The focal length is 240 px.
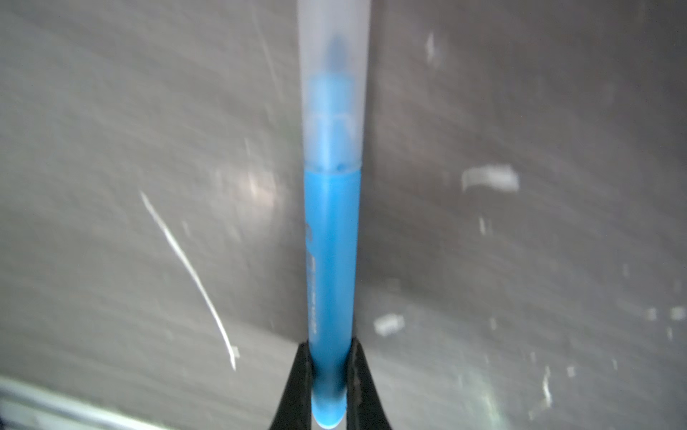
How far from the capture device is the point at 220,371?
113 mm

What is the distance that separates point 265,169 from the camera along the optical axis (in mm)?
74

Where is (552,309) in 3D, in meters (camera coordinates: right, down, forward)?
(0.082, 0.031, 0.087)

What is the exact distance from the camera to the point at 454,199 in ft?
0.243

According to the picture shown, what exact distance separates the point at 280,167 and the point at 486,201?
0.209ft

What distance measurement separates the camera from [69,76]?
0.220 ft

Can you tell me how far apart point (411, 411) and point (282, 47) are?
149 millimetres

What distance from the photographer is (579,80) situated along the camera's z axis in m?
0.060

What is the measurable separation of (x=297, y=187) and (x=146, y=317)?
0.288 feet

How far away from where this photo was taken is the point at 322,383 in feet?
0.269

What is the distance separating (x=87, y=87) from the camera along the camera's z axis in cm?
6.8

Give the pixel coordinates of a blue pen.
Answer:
(330, 253)

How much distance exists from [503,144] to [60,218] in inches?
5.80

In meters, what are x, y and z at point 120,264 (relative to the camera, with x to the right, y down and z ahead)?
(-0.080, 0.017, 0.092)

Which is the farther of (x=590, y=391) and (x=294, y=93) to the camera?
(x=590, y=391)

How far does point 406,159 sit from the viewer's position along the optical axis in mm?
70

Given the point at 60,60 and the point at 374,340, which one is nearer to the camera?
the point at 60,60
